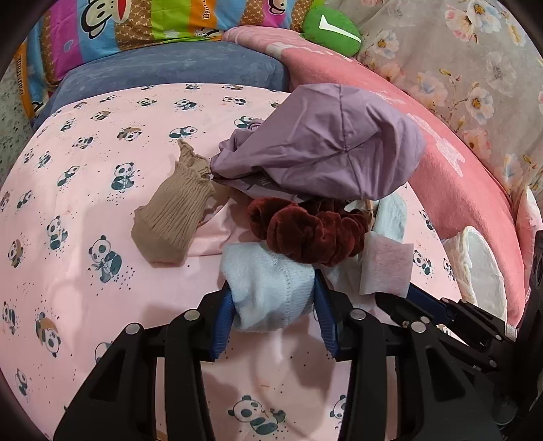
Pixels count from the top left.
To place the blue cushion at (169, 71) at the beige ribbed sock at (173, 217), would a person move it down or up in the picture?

down

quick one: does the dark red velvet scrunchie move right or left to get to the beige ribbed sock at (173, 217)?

left

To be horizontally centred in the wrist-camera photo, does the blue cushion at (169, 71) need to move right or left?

right

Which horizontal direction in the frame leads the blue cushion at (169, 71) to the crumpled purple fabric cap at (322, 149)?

right

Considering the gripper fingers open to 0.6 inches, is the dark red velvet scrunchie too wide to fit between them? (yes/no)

Yes.

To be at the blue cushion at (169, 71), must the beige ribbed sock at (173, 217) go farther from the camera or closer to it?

farther

